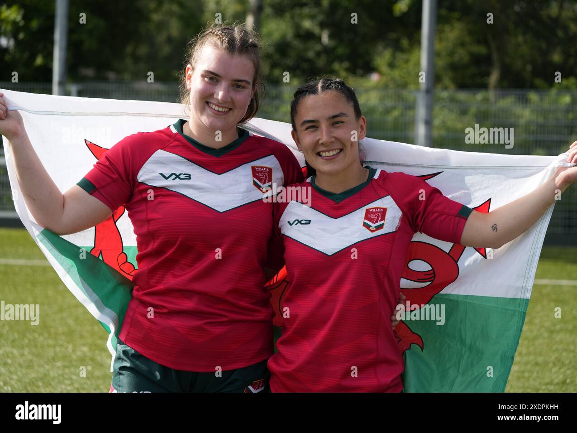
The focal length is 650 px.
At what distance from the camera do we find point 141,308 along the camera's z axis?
9.41 feet

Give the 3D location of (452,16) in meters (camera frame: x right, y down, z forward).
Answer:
(6.10, -7.44, 24.14)

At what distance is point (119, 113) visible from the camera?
351 centimetres

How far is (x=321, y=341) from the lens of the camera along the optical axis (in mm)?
2698

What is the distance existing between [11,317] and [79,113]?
368 cm

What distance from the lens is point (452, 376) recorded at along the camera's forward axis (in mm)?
3264

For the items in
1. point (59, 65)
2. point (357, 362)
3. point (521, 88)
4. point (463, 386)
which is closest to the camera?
point (357, 362)

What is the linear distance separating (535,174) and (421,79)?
26.6ft

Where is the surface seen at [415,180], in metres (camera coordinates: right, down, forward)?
(0.58, -0.17, 2.97)

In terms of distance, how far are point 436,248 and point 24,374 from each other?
128 inches

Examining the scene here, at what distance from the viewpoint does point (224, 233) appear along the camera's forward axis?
2745 mm

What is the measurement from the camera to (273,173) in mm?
3051

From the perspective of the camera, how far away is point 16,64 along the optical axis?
1893 cm

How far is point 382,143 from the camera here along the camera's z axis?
3.46 meters

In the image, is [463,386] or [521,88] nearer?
[463,386]

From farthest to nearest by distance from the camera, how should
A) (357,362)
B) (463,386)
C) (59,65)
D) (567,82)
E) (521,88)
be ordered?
1. (521,88)
2. (567,82)
3. (59,65)
4. (463,386)
5. (357,362)

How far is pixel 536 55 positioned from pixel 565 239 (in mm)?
12358

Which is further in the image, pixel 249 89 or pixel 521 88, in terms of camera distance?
pixel 521 88

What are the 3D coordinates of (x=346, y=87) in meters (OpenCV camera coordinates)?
(0.27, -0.59, 2.98)

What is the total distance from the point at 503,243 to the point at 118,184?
1734 millimetres

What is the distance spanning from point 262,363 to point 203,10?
4256 centimetres

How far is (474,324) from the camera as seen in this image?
3311 millimetres

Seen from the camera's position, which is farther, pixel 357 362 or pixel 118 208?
pixel 118 208
